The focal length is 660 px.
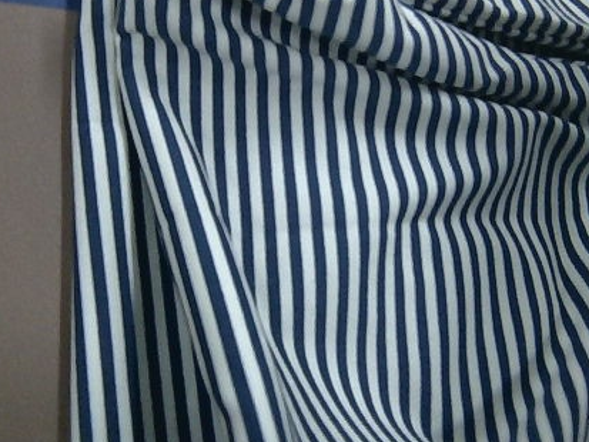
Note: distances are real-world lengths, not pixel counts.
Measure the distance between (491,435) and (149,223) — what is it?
118 millimetres

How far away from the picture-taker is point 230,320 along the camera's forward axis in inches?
6.22

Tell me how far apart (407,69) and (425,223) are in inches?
1.89

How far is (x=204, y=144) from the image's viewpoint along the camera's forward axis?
0.604 feet

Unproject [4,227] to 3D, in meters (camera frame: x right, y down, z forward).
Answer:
(-0.072, 0.002, 0.163)

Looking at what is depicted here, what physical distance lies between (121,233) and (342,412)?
0.076 m

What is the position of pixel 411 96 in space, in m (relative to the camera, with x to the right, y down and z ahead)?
(0.037, -0.039, 0.207)

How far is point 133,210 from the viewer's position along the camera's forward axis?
0.566 ft

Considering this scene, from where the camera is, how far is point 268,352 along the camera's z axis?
15.9cm

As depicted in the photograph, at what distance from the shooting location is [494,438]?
7.89 inches

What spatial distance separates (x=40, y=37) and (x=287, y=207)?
0.081 meters

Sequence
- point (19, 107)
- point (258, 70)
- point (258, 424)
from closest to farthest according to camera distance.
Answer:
point (258, 424) → point (19, 107) → point (258, 70)

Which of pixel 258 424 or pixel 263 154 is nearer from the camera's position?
pixel 258 424

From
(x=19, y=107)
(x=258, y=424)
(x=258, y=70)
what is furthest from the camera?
(x=258, y=70)

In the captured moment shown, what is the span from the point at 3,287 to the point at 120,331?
30 mm

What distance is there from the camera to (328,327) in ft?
0.616

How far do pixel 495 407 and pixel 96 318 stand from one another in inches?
4.75

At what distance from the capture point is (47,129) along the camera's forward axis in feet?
0.564

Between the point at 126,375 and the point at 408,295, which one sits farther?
the point at 408,295

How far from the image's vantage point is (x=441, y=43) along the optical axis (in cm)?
20.8

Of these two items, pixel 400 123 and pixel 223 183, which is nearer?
pixel 223 183

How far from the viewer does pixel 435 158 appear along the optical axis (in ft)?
0.685

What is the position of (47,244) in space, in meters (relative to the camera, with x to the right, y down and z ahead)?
(-0.062, 0.006, 0.167)
